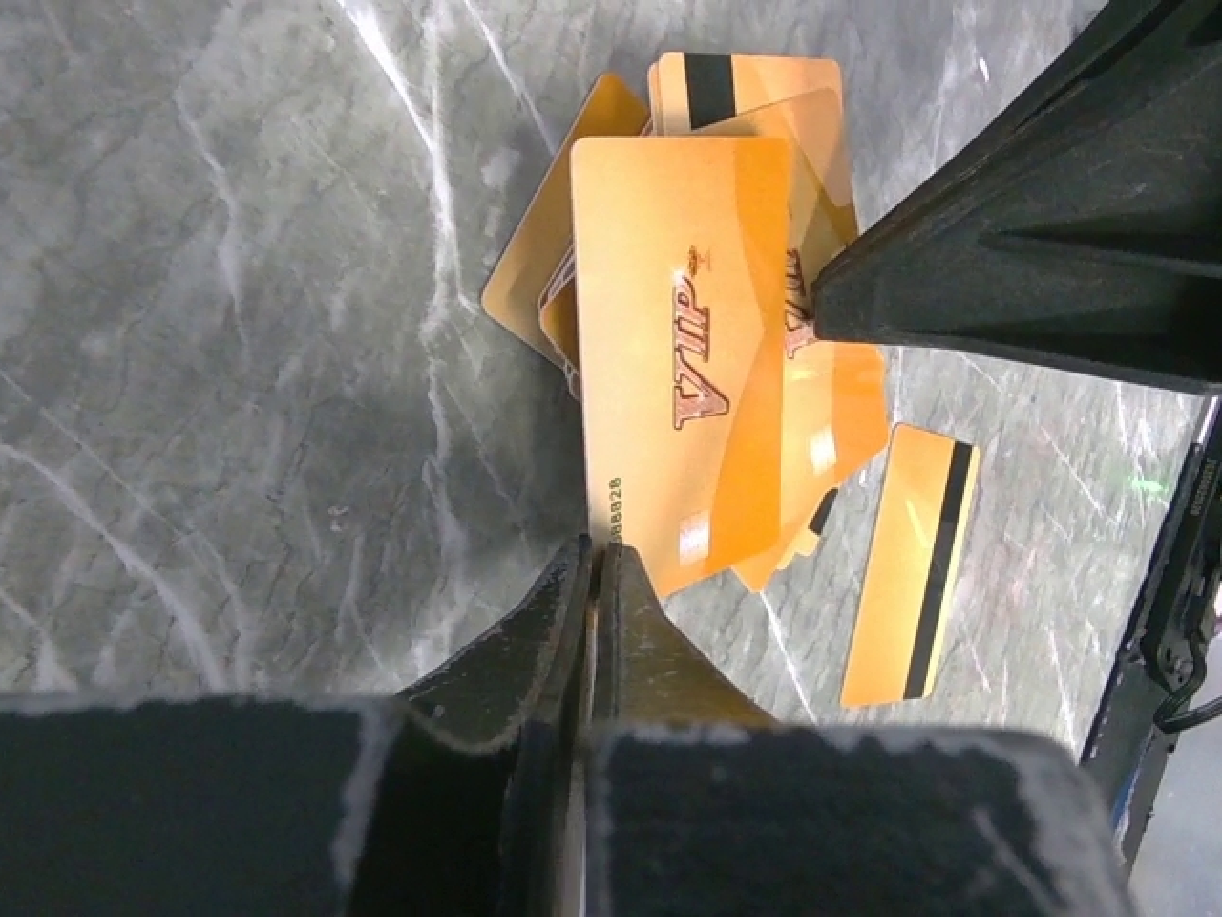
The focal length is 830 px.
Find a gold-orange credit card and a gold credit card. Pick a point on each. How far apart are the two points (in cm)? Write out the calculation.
Gold-orange credit card: at (676, 195), depth ≈ 14.5 cm
Gold credit card: at (529, 281), depth ≈ 15.2 cm
Gap across the image ≈ 3.0 cm
Depth gap = 15.2 − 14.5 = 0.7 cm
Total distance = √(gap across the image² + depth gap²) = √(3.0² + 0.7²) = 3.1 cm
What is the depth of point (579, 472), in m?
0.168
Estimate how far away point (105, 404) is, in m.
0.112
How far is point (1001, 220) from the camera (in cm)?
15.1
